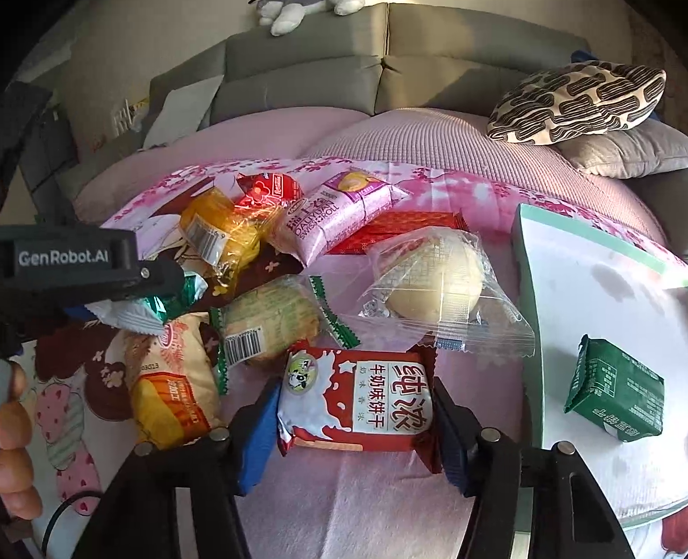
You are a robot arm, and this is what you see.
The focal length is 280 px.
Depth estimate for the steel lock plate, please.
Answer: The camera can't see the steel lock plate from here.
Could you estimate how far the point at column 154, row 482 is from the camera?
Answer: The range from the camera to the point at column 154, row 482 is 4.6 centimeters.
Need depth of the red-and-white biscuit packet from the camera.
Answer: The scene depth at the red-and-white biscuit packet is 9.9 centimeters.
Depth estimate for the point at column 436, row 222, please.
Answer: The point at column 436, row 222 sits 21.2 centimeters from the camera.
I'm checking: the yellow roll packet seen at column 172, row 386 further than 20 centimeters from the camera?
Answer: no
